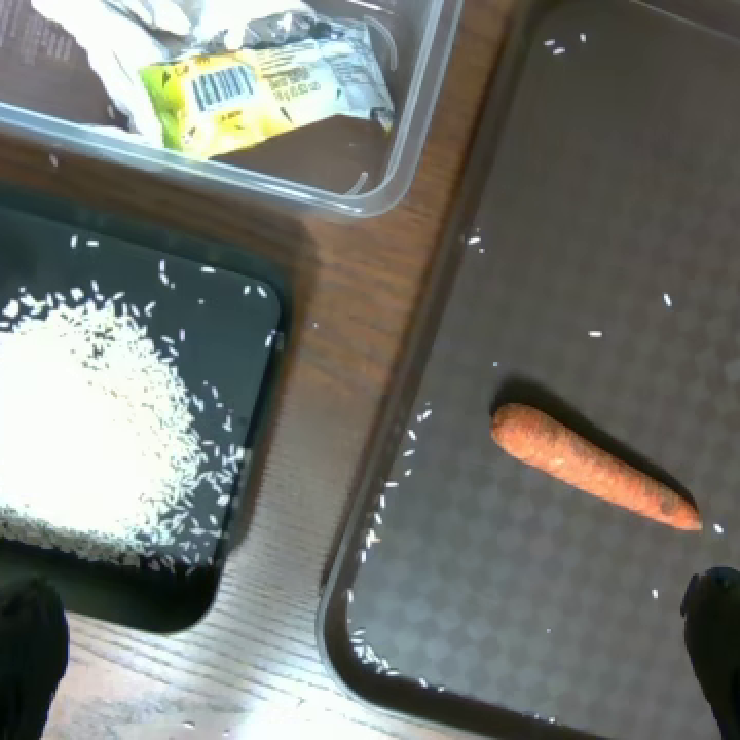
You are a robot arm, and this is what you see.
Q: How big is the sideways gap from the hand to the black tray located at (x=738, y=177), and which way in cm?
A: right by 19.7
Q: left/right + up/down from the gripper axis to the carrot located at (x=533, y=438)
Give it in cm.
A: right by 8.1 / down by 10.4
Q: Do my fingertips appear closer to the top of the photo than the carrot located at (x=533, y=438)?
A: no
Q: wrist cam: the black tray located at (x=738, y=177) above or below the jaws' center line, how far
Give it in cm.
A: up by 0.9
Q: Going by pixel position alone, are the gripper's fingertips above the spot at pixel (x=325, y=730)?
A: yes
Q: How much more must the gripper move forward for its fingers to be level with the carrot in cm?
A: 21.3
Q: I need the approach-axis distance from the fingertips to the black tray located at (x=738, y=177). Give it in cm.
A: 29.3
